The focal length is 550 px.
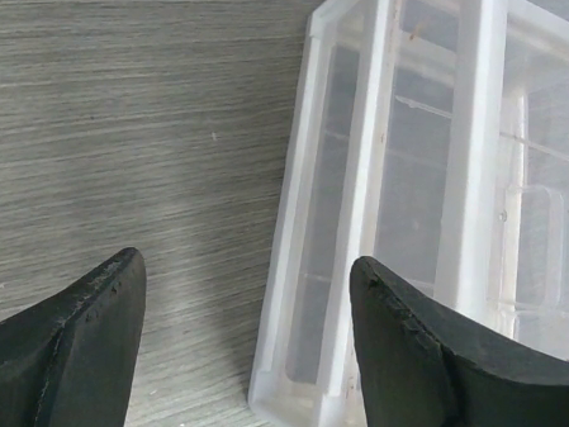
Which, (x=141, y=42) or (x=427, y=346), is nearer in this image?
(x=427, y=346)

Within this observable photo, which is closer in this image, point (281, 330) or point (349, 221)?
point (349, 221)

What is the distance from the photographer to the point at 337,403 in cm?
22.2

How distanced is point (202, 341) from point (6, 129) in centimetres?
13.8

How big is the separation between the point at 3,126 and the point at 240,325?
0.492 ft

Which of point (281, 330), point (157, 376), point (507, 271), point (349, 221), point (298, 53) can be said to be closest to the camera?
point (349, 221)

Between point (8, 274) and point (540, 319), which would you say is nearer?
point (8, 274)

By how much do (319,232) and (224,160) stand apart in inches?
2.55

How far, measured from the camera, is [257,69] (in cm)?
30.5

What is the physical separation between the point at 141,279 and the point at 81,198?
13.0cm

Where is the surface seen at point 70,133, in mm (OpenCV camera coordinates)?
(-103, -38, 256)

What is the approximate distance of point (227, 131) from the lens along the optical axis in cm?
29.2

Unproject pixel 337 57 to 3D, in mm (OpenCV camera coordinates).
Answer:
(29, -88, 308)

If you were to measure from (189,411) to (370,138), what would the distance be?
157 mm

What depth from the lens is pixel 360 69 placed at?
0.25 metres

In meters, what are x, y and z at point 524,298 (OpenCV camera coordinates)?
(0.153, 0.054, 0.361)

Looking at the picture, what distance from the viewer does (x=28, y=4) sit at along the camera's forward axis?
0.25 metres

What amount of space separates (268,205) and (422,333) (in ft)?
0.69

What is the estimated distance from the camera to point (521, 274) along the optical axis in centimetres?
36.2

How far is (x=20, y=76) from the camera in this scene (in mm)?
249

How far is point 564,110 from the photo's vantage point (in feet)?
1.09

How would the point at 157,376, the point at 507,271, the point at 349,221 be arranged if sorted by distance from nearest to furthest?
the point at 349,221 < the point at 157,376 < the point at 507,271

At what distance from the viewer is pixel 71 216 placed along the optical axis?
0.829 feet
